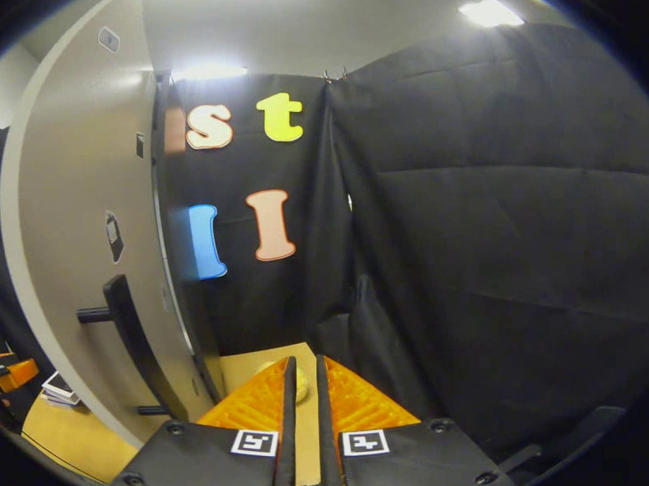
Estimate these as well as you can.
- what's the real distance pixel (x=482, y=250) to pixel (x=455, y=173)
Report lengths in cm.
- About 23.4 cm
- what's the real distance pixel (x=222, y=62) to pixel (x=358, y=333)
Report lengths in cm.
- About 141.7 cm
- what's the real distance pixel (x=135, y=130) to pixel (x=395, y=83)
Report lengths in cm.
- About 80.4 cm
